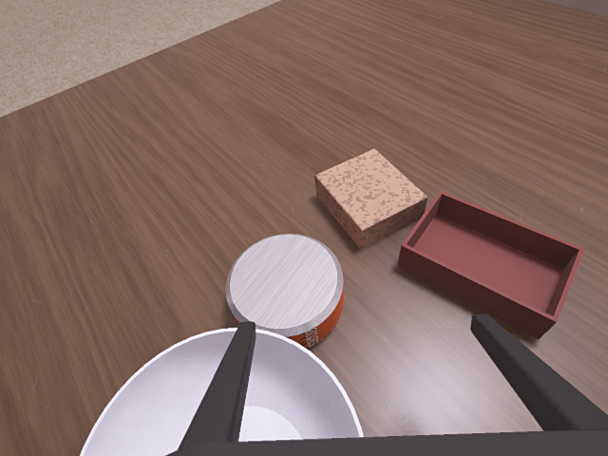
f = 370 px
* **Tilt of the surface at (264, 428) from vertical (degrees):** 90°
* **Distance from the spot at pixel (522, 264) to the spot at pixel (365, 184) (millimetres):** 138 mm
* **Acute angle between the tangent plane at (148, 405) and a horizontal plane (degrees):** 67°
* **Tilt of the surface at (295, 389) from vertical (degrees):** 36°
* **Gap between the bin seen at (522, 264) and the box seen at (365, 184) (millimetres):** 5 mm
